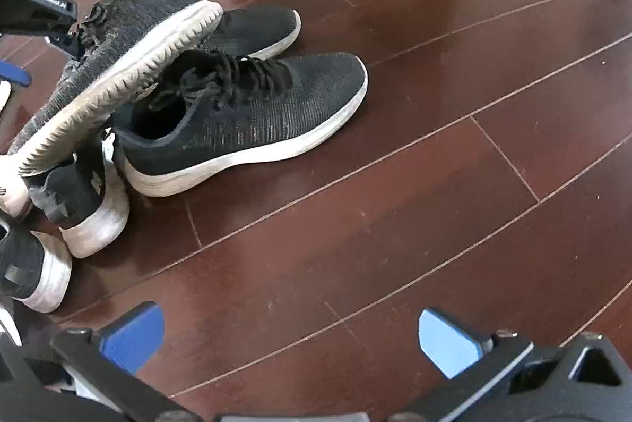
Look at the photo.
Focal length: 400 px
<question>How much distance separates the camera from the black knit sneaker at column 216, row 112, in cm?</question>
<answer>Roughly 33.4 cm</answer>
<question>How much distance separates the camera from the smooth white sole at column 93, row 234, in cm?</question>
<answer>Roughly 36.7 cm</answer>
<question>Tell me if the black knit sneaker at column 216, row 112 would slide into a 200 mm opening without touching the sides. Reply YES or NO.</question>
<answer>YES</answer>
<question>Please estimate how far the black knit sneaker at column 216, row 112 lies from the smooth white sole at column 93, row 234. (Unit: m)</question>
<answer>Roughly 0.174 m</answer>
